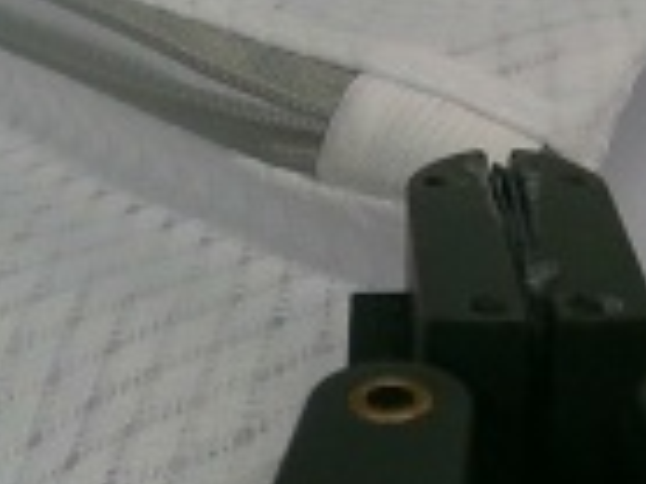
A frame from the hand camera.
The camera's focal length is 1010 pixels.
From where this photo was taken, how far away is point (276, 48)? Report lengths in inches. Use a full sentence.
The distance from the camera to point (276, 48) is 6.7 inches.
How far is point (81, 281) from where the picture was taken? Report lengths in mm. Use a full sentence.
The distance from the camera to point (81, 281) is 172 millimeters.
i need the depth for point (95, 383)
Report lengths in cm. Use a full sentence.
Point (95, 383) has a depth from the camera of 15.5 centimeters.
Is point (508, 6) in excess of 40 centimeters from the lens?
no
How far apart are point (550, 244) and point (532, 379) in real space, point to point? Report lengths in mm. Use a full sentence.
A straight line from point (550, 244) to point (532, 379) would be 14 millimeters long.
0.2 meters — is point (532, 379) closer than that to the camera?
yes
